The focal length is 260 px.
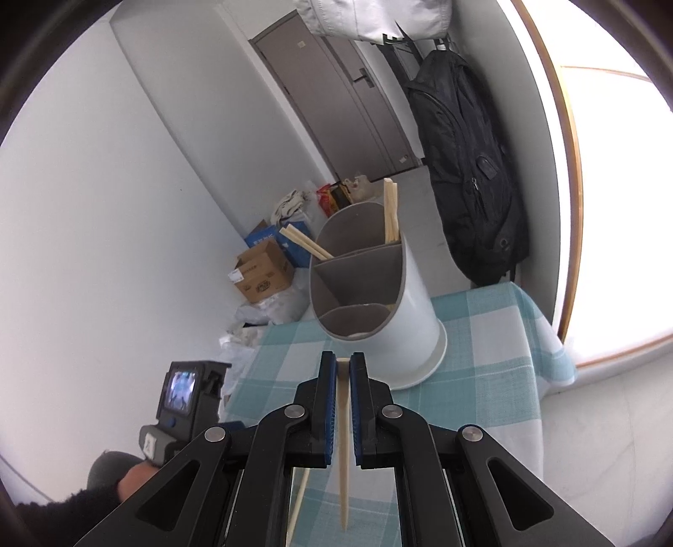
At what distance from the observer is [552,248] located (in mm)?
267

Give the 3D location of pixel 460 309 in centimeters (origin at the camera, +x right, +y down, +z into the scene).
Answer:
(15.0, 2.2, 31.1)

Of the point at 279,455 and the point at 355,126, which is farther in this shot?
the point at 355,126

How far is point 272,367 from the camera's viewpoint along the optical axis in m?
0.403

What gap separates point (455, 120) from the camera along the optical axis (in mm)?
286

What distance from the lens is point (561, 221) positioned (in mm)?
214

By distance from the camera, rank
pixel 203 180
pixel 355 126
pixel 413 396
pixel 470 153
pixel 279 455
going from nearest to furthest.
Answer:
pixel 279 455, pixel 413 396, pixel 470 153, pixel 203 180, pixel 355 126

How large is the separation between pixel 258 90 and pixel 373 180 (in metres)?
1.442

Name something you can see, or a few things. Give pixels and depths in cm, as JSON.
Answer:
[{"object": "white utensil holder", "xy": [404, 312], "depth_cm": 21.0}, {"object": "black backpack", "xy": [467, 168], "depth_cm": 32.6}]

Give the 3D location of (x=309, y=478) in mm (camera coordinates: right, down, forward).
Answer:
(-38, 203, 229)

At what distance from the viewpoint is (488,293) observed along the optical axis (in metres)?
0.304

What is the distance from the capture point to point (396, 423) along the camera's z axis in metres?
0.072

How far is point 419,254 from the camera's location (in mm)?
1154

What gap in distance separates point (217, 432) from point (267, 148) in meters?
2.115

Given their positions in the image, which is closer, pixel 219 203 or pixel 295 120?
pixel 219 203

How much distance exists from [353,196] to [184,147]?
4.318ft

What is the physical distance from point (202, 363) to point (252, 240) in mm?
1305

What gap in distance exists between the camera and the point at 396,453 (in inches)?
2.51
